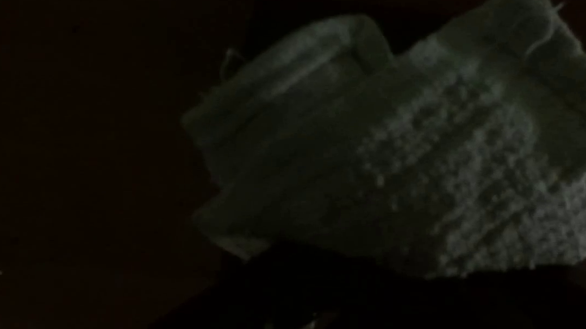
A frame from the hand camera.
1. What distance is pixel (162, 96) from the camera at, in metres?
Estimated at 0.258m.
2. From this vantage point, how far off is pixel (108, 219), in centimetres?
I'd estimate 29.7cm.
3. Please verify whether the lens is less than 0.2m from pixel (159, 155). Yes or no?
No
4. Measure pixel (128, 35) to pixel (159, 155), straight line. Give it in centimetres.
8.0cm
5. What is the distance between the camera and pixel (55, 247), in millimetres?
About 307mm from the camera.
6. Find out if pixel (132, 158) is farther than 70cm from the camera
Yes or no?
No
